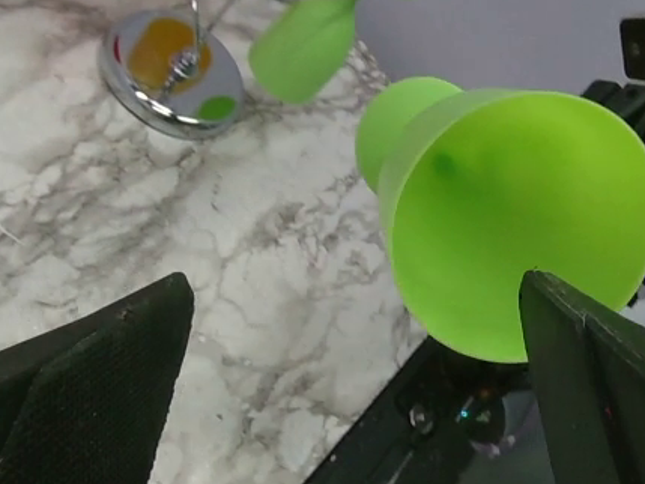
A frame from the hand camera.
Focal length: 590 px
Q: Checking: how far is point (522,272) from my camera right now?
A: Somewhere near 0.218 metres.
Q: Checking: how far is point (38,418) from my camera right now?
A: Somewhere near 0.087 metres.
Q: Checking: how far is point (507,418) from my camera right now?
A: Somewhere near 0.709 metres.
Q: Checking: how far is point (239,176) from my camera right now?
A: Somewhere near 0.617 metres.
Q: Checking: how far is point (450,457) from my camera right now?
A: Somewhere near 0.629 metres.
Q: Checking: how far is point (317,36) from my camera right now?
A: Somewhere near 0.531 metres.
